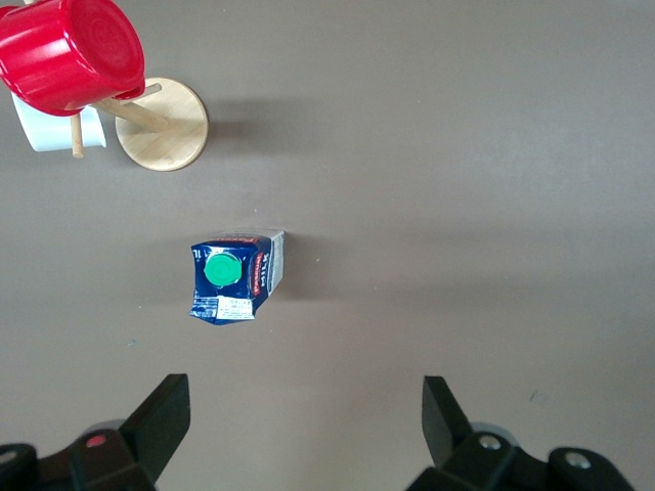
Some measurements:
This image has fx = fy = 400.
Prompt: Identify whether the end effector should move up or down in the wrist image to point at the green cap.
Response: up

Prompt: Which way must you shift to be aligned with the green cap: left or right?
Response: left

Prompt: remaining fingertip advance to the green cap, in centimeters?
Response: 22.2 centimetres

